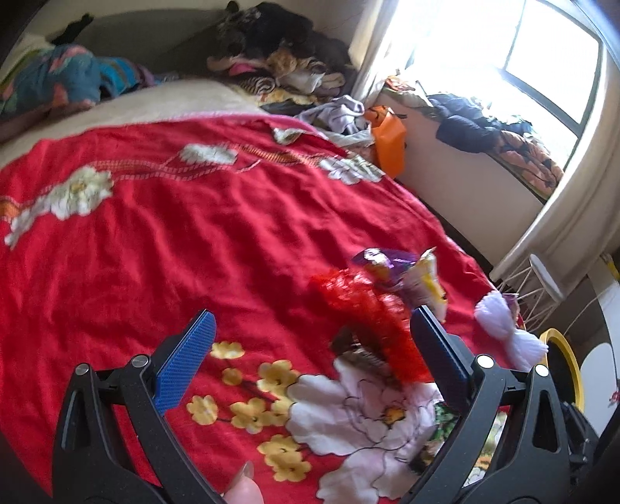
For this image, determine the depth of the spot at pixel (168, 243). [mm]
Maybe 210 mm.
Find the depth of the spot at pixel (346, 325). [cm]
I'd estimate 18.6 cm.
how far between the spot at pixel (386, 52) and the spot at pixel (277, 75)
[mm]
Approximately 819 mm.
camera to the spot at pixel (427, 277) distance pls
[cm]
Roughly 19.1 cm.
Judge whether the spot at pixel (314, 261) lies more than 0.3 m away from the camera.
No
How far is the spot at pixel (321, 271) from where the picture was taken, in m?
Around 0.236 m.
